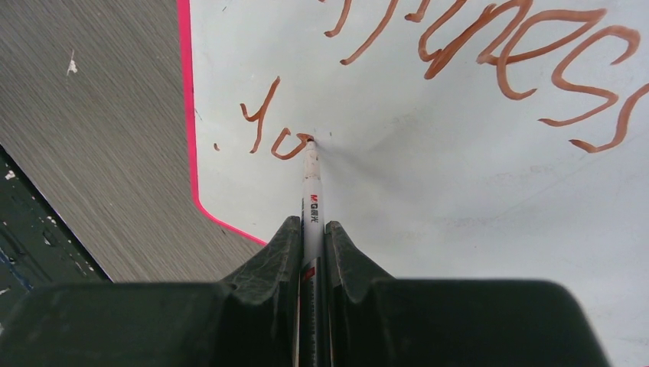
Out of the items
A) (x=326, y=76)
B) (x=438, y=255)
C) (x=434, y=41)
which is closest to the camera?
(x=434, y=41)

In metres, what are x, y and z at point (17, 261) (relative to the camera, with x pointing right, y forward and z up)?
(-0.289, 0.312, -0.070)

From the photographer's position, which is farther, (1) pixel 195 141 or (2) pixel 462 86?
(1) pixel 195 141

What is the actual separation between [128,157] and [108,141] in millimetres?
24

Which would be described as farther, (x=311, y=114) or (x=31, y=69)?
(x=31, y=69)

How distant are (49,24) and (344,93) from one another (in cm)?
31.4

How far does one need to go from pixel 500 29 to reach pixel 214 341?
0.127 metres

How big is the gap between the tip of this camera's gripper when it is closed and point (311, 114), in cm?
6.0

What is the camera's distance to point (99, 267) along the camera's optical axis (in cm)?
31.4

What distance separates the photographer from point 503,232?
0.614 ft

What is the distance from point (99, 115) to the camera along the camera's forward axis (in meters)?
0.304

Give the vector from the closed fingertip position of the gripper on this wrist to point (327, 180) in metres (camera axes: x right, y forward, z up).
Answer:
(0.008, 0.056, 0.023)

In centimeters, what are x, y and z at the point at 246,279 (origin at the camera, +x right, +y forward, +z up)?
(-1.8, 8.1, -2.3)

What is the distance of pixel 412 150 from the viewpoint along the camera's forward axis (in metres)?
0.169

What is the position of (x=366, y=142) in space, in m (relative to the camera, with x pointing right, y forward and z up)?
(0.024, 0.174, 0.024)

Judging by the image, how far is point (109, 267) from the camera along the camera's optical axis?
31.4 centimetres

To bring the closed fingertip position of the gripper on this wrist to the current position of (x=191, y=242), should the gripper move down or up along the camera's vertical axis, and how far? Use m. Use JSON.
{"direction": "down", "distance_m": 0.034}

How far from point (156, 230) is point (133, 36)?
180 millimetres

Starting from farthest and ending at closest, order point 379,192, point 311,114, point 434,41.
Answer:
point 379,192
point 311,114
point 434,41

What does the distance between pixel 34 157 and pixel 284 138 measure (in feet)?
0.899

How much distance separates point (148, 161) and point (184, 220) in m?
0.064

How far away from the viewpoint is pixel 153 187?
308 millimetres

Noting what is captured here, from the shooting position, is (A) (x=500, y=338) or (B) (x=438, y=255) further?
(B) (x=438, y=255)

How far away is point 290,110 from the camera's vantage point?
173 mm

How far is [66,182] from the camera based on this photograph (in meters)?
0.309

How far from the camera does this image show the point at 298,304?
10.9 centimetres

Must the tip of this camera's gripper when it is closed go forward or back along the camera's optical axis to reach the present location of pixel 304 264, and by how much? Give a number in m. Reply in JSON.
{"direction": "back", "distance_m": 0.030}
